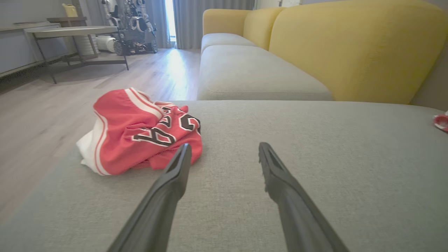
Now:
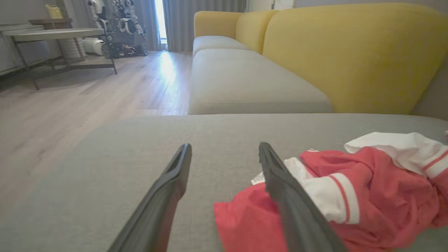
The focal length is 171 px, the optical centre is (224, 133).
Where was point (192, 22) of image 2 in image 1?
[201, 21]
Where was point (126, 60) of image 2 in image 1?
[137, 56]
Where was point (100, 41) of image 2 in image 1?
[113, 39]
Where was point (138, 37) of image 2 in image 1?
[149, 35]
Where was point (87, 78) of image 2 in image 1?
[101, 73]
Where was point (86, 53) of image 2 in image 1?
[99, 50]
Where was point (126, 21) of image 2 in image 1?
[137, 20]
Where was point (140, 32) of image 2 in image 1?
[150, 30]
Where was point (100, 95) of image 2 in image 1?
[113, 89]
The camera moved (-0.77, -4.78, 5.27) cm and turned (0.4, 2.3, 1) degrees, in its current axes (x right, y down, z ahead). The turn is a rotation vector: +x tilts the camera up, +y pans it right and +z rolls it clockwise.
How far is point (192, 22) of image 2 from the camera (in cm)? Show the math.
Same point in image 1: (201, 21)
Lens distortion: small
With the camera's turn undone = (201, 21) rotated by (-0.4, -2.3, -1) degrees = (192, 22)
Disparity in x = 192 - 192 = 0 px, too small to triangulate
Depth by eye ~ 319.7 cm
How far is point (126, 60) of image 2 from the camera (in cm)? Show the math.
Same point in image 1: (137, 56)
Lens distortion: small
With the camera's turn undone = (137, 56) rotated by (-0.4, -2.3, -1) degrees = (127, 57)
Disparity in y = 57 - 60 = -3 px, too small to triangulate
Depth by eye ~ 256.0 cm
